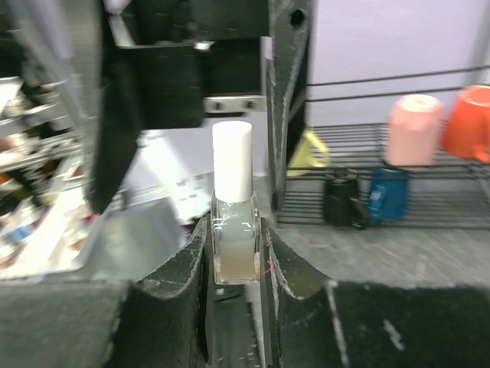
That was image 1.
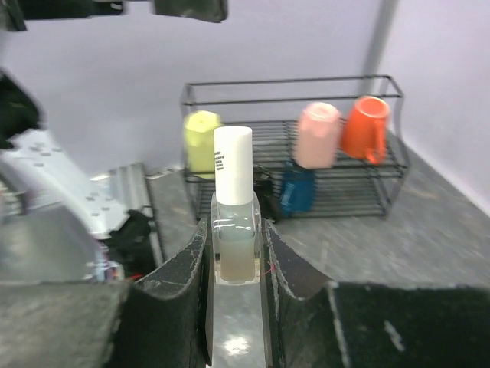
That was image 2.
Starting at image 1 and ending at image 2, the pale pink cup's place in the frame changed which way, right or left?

Left

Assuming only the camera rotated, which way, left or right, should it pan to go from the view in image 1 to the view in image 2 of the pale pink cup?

Right

